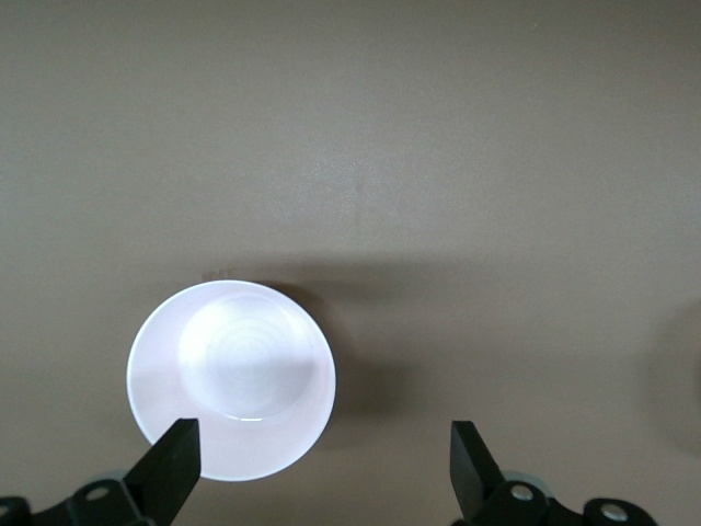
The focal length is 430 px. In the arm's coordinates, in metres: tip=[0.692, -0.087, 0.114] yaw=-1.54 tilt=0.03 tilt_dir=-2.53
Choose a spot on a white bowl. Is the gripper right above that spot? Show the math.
White bowl: at (230, 355)
Spot straight below the gripper: (335, 338)
Gap right in the image ~ -0.070 m
Gap up in the image ~ -0.010 m
Image right, in the arm's axes = (cos(yaw), sin(yaw)) = (cos(-1.54), sin(-1.54)) = (0.031, -1.000)
Image up, in the arm's axes = (-sin(yaw), cos(yaw)) = (1.000, 0.031)
Move = gap right * image right + gap up * image up = -0.070 * (0.031, -1.000) + (-0.010) * (1.000, 0.031) = (-0.012, 0.070) m
Goal = tip + move = (0.692, -0.087) + (-0.012, 0.070) = (0.680, -0.017) m
Length of the move = sqrt((-0.012)**2 + 0.070**2) = 0.071 m
Lined up (within 0.02 m)? 0.071 >= 0.02, so no
